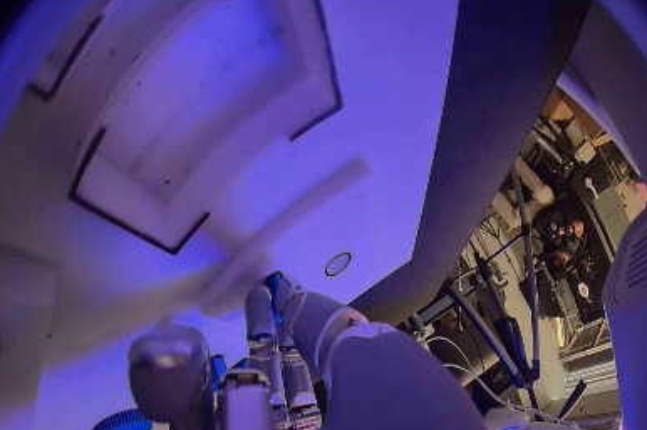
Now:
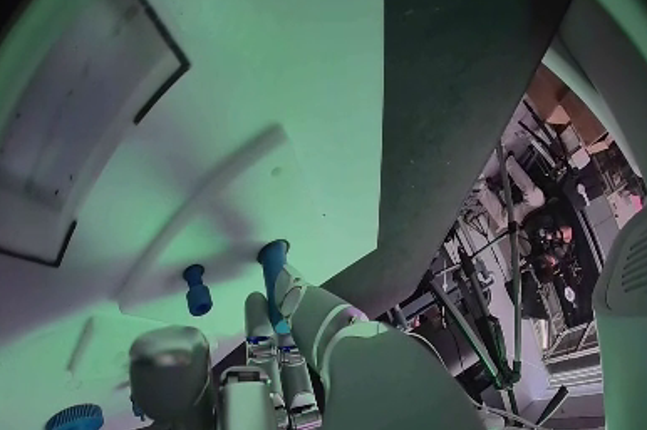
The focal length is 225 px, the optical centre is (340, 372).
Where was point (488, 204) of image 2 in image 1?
[499, 206]
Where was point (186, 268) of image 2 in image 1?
[266, 277]
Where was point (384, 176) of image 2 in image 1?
[425, 198]
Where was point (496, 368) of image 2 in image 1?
[516, 368]
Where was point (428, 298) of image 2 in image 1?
[445, 303]
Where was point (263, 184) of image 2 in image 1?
[342, 207]
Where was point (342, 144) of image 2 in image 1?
[400, 174]
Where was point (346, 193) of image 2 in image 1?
[396, 213]
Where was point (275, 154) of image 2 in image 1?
[354, 183]
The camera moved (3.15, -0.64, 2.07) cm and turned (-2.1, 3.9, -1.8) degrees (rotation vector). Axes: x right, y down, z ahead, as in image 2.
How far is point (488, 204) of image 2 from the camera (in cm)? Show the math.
Same point in image 1: (499, 206)
Lens distortion: too large to triangulate
Estimated depth: about 172.8 cm
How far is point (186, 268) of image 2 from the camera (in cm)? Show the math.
Same point in image 1: (266, 277)
Lens distortion: too large to triangulate
Estimated depth: about 9.8 cm
